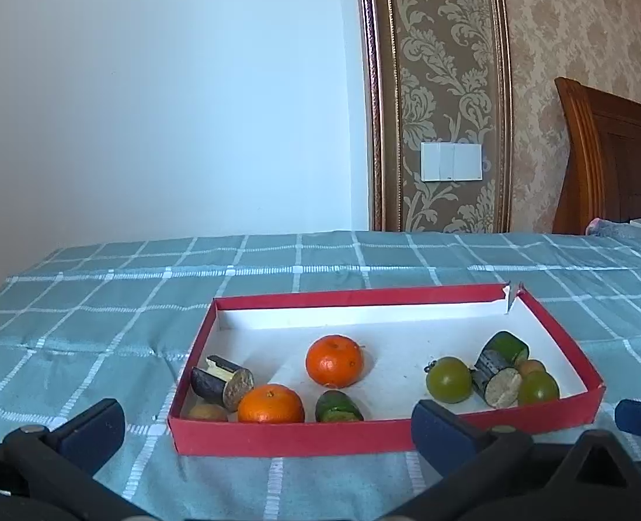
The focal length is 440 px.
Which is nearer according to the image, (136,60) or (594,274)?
(594,274)

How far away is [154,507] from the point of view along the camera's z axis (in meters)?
0.21

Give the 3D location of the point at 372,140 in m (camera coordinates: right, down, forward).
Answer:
(0.112, -0.251, 0.885)

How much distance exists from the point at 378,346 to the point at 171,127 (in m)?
0.69

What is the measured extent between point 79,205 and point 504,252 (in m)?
0.83

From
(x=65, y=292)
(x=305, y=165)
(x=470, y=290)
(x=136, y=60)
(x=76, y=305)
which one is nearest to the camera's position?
(x=470, y=290)

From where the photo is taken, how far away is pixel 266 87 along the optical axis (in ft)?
2.89

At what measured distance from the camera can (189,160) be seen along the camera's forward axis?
880mm

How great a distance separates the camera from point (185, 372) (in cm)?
29.7

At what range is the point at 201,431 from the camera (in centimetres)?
24.6

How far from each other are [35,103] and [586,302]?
3.419 ft

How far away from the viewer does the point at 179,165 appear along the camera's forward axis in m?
0.88

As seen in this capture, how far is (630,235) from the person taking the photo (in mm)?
988

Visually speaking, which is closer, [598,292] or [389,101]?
[598,292]

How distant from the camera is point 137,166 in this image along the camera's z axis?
85.0 cm

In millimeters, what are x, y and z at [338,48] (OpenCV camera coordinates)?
(52, -478, 899)

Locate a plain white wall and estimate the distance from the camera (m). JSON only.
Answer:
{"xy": [104, 101], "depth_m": 0.788}

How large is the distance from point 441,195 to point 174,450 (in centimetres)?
86.1
